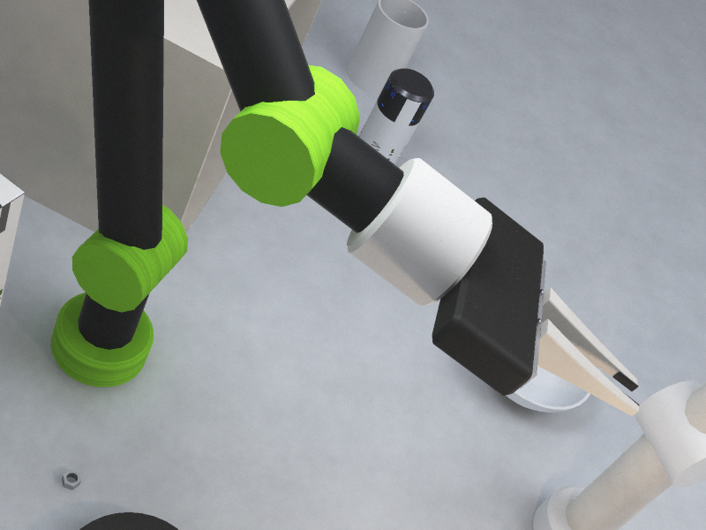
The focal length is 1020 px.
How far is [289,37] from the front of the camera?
0.601 meters

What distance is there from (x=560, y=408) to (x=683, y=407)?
8.24 inches

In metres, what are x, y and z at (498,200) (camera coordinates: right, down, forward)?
(0.178, -0.079, 1.253)

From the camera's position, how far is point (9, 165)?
3.143 feet

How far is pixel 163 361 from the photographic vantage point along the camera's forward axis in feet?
2.997

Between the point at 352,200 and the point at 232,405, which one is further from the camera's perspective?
the point at 232,405

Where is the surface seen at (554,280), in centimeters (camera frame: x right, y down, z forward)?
(23.6, 1.8, 119.4)

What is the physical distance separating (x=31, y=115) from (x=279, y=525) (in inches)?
16.54

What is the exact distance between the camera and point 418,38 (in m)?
1.252

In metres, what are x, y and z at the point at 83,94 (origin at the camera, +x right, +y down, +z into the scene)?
(-0.232, -0.146, 0.877)

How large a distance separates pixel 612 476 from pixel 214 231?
1.489 ft

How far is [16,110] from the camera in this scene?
2.991ft

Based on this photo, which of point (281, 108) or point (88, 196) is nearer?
point (281, 108)

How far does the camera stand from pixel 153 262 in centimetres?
78.2

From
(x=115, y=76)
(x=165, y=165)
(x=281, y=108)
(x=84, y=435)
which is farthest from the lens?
(x=165, y=165)

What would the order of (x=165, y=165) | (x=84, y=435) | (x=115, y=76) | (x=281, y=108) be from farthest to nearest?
(x=165, y=165)
(x=84, y=435)
(x=115, y=76)
(x=281, y=108)

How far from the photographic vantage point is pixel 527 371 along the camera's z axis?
598 mm

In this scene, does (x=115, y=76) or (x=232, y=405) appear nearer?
(x=115, y=76)

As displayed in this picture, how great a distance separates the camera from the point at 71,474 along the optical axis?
2.644ft

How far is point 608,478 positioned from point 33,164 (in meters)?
0.589

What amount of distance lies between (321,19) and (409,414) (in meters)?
0.617

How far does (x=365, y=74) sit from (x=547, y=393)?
47.0 centimetres

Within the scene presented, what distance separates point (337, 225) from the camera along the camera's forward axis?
111.5 cm
